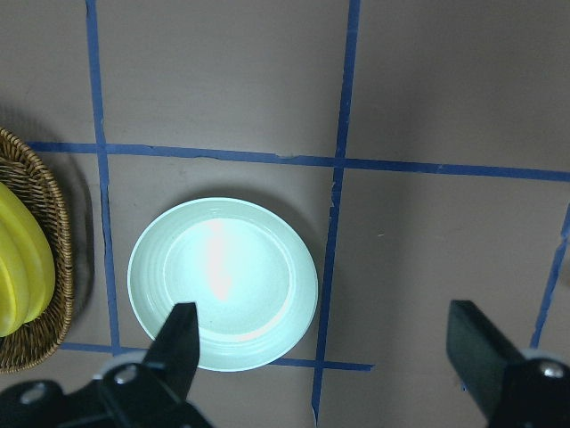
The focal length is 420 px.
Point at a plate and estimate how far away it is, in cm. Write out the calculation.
Position in the image: (224, 254)
Opposite edges: (142, 234), (305, 331)
Apparent size = sqrt((305 - 142)**2 + (331 - 234)**2) = 190 px
Physical size ~ 19.4 cm
Depth = focal length * physical size / apparent size = 420 * 19.4 / 190 = 42.9 cm
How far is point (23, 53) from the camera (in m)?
0.392
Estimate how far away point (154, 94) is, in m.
0.399
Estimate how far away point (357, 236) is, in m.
0.434
